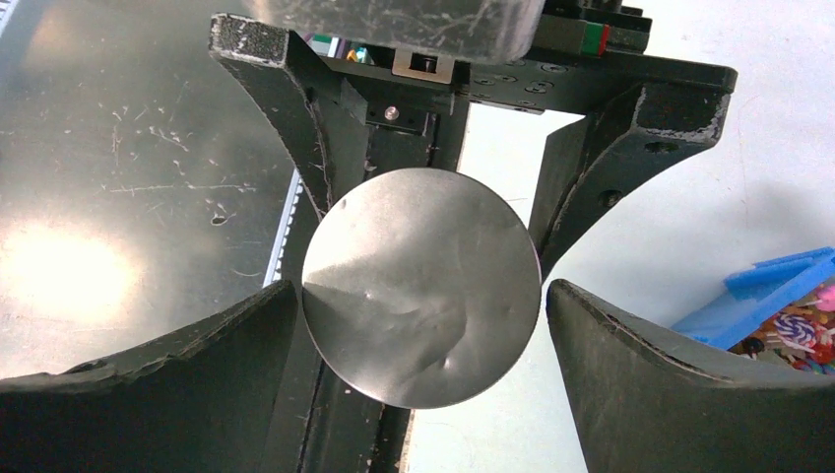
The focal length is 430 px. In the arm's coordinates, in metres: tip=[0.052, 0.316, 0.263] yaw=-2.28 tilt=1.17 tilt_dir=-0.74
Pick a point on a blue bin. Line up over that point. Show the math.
Blue bin: at (802, 270)
Spot straight below the gripper: (419, 288)
Error right in the picture: about 0.316 m
Error up in the picture: about 0.040 m
Picture right, in the arm's axes = (cos(yaw), sin(yaw)) = (cos(-2.28), sin(-2.28)) = (-0.651, -0.759)
Picture up, in the arm's axes = (-sin(yaw), cos(yaw)) = (0.759, -0.651)
Move = error right * picture right + error up * picture up = 0.316 * (-0.651, -0.759) + 0.040 * (0.759, -0.651) = (-0.175, -0.266) m
Target = tip + move = (0.052, 0.316) + (-0.175, -0.266) = (-0.123, 0.050) m
Length of the move = sqrt((-0.175)^2 + (-0.266)^2) = 0.318 m
Already lined up (within 0.02 m)? 0.318 >= 0.02, so no
